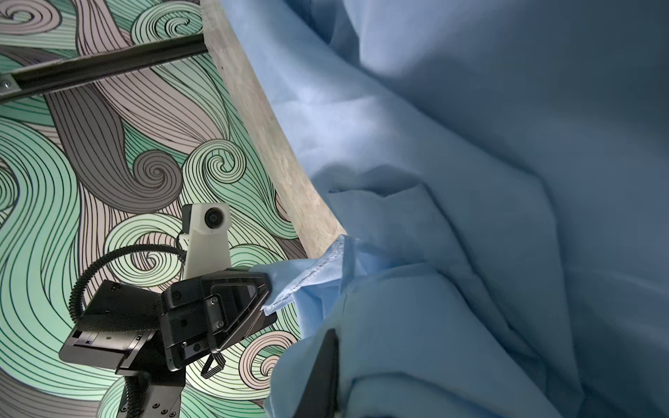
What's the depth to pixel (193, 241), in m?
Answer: I'd say 0.254 m.
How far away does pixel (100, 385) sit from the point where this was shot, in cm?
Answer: Maybe 57.2 cm.
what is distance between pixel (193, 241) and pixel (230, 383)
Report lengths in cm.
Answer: That's roughly 64.9 cm.
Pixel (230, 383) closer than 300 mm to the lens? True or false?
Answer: False.
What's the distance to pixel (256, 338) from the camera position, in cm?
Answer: Around 72.5 cm.
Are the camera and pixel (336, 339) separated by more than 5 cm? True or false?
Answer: True.
